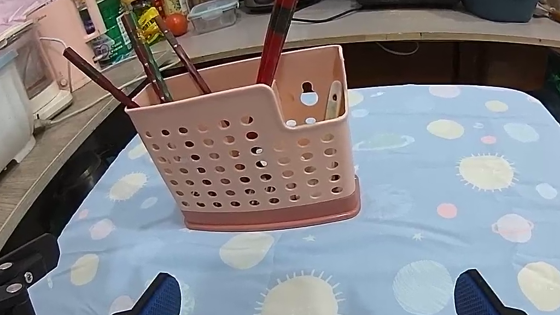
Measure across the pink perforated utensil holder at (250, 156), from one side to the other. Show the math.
Actual size ≈ 15.9 cm
Edges: (231, 62), (256, 230)
Apparent size = √((256 − 231)² + (230 − 62)²) = 170 px
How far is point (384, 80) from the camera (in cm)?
79.9
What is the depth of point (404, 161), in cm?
36.5
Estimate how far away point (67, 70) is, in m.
0.609
